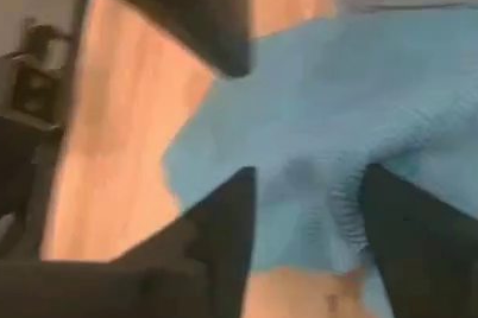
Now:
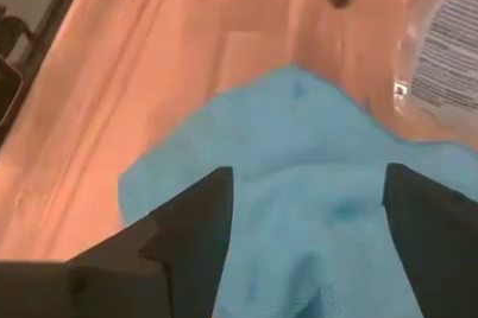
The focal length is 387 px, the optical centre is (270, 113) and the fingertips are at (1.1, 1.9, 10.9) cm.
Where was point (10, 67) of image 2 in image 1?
[46, 74]
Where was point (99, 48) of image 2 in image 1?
[125, 39]
